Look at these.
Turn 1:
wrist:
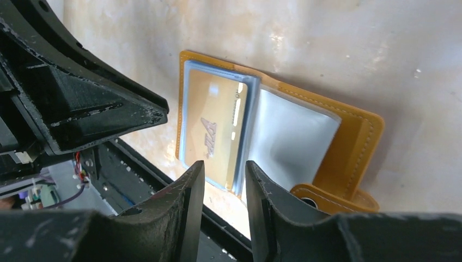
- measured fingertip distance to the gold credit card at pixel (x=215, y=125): 4.0 centimeters
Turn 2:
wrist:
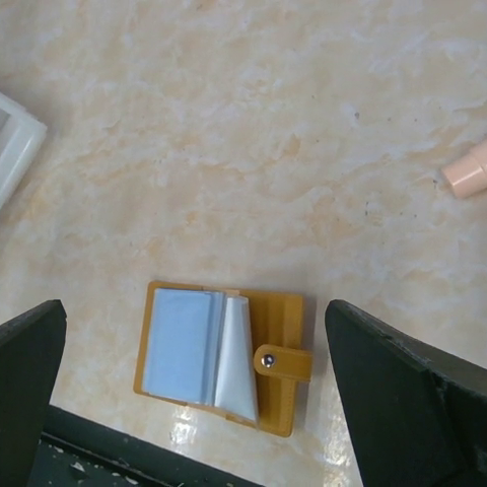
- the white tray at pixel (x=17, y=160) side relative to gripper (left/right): left
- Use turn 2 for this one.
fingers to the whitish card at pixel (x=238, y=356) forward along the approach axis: 7.1 centimeters
